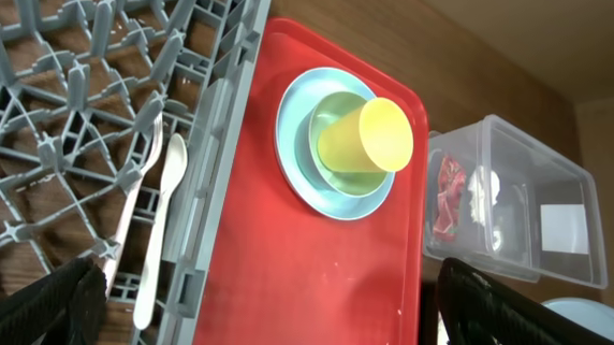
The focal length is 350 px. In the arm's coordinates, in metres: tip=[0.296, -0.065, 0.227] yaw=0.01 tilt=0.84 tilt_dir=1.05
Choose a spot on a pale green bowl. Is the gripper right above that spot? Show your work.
Pale green bowl: pixel (354, 184)
Going straight down, the gripper lands at: (132, 250)
Gap right in the image ≈ 0.229 m
Gap up in the image ≈ 0.072 m
Image right, in the arm's axes = (cos(yaw), sin(yaw)) = (cos(0.01), sin(0.01)) = (1.000, 0.010)
Image up, in the arm's axes = (-sin(yaw), cos(yaw)) = (-0.010, 1.000)
Move = gap right × image right + gap up × image up = 0.229 × (1.000, 0.010) + 0.072 × (-0.010, 1.000) = (0.228, 0.074) m
Target = tip + move = (0.296, -0.065) + (0.228, 0.074) = (0.524, 0.009) m
Length of the move = √(0.228² + 0.074²) = 0.240 m
Lined up (within 0.02 m)? 0.240 ≥ 0.02, so no
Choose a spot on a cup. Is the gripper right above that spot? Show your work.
Cup: pixel (367, 141)
Going straight down, the gripper lands at: (132, 250)
Gap right in the image ≈ 0.193 m
Gap up in the image ≈ 0.103 m
Image right, in the arm's axes = (cos(yaw), sin(yaw)) = (cos(0.01), sin(0.01)) = (1.000, 0.010)
Image up, in the arm's axes = (-sin(yaw), cos(yaw)) = (-0.010, 1.000)
Move = gap right × image right + gap up × image up = 0.193 × (1.000, 0.010) + 0.103 × (-0.010, 1.000) = (0.192, 0.105) m
Target = tip + move = (0.296, -0.065) + (0.192, 0.105) = (0.488, 0.040) m
Length of the move = √(0.192² + 0.105²) = 0.219 m
Lined up (within 0.02 m)? 0.219 ≥ 0.02, so no
